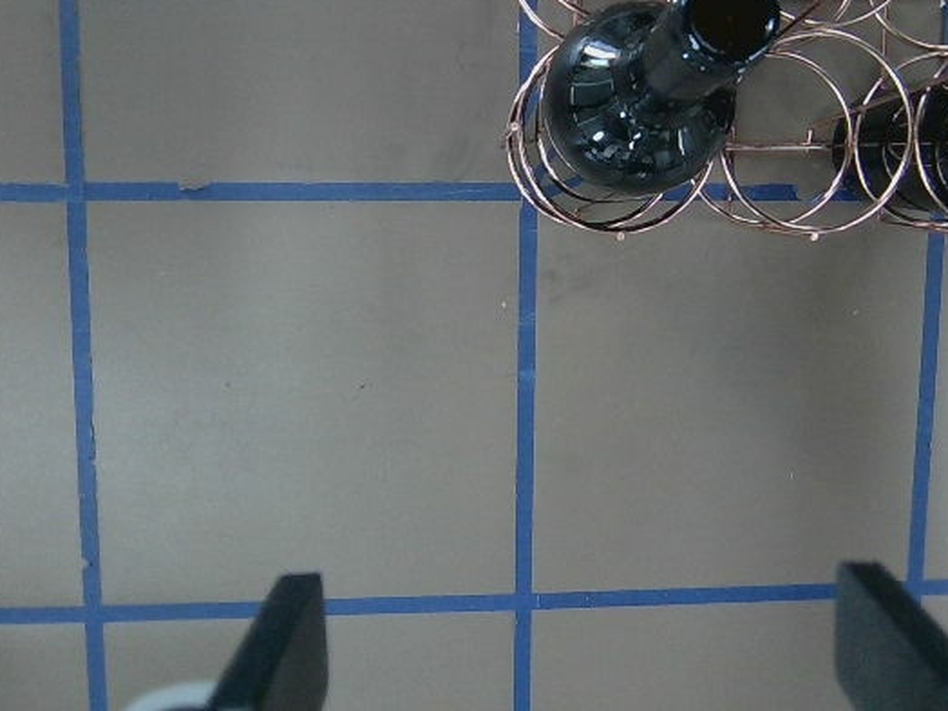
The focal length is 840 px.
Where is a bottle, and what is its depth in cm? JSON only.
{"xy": [639, 82], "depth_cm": 26.9}
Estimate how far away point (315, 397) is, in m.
0.467
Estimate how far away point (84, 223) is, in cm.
44.8
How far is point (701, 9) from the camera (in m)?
0.209
